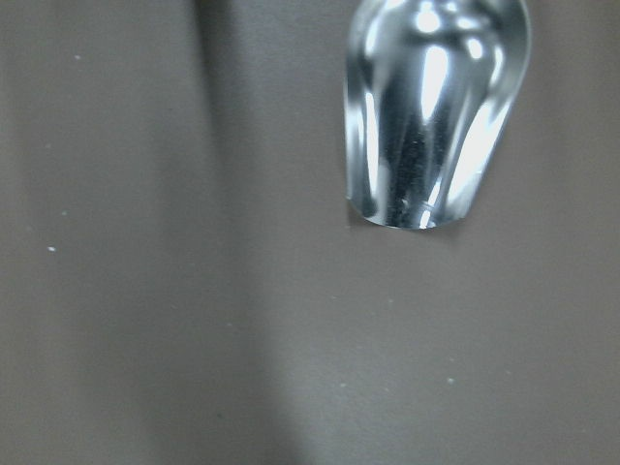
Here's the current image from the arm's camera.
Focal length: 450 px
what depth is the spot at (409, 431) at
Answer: I'd estimate 28.4 centimeters.
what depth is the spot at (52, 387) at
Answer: I'd estimate 28.1 centimeters.
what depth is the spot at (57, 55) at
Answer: I'd estimate 27.6 centimeters.
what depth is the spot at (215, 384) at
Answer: I'd estimate 28.2 centimeters.
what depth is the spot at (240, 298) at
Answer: I'd estimate 28.1 centimeters.
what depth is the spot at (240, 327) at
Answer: I'd estimate 28.1 centimeters.
